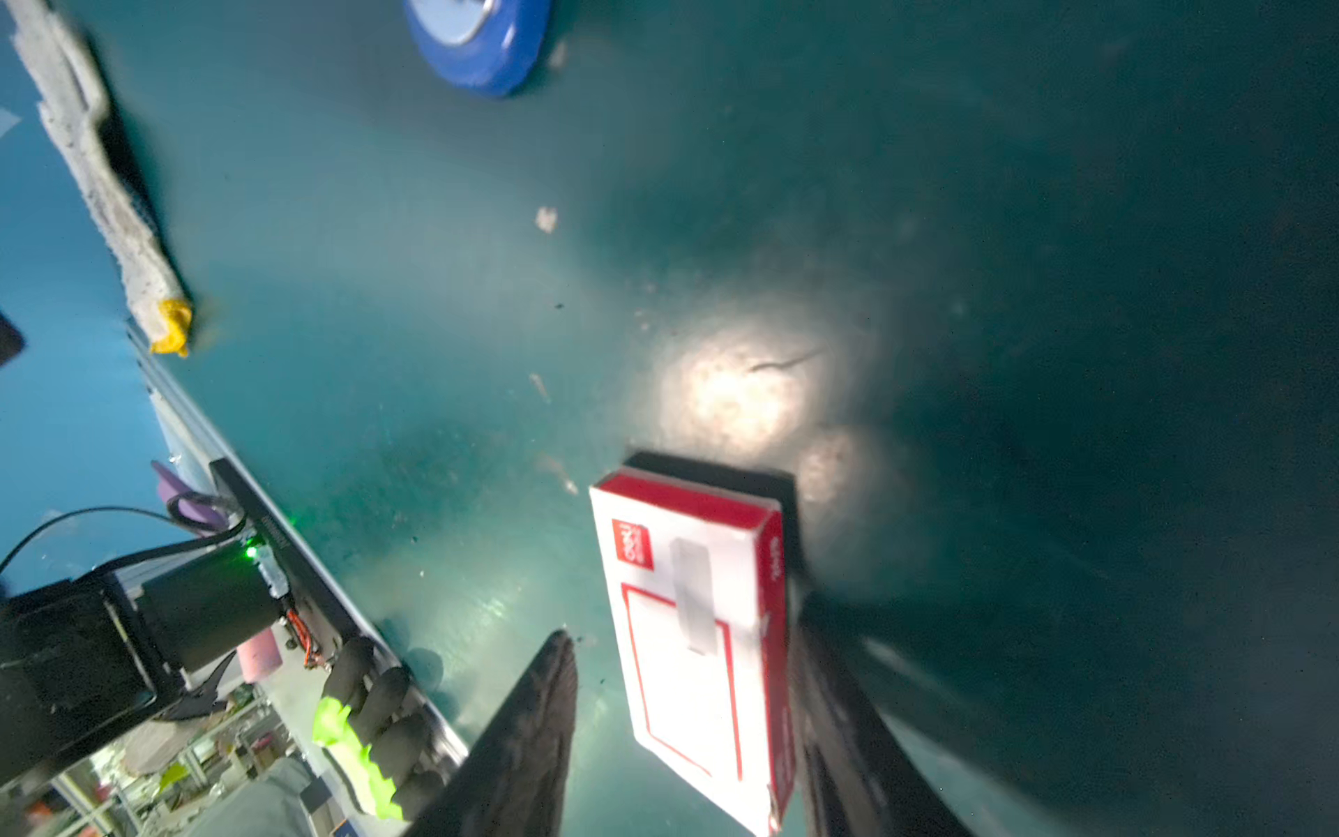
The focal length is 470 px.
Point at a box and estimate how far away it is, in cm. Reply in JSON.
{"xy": [690, 542], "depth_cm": 8.6}
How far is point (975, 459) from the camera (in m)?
0.07
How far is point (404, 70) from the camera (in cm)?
11.3
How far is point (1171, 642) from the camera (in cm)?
6.1
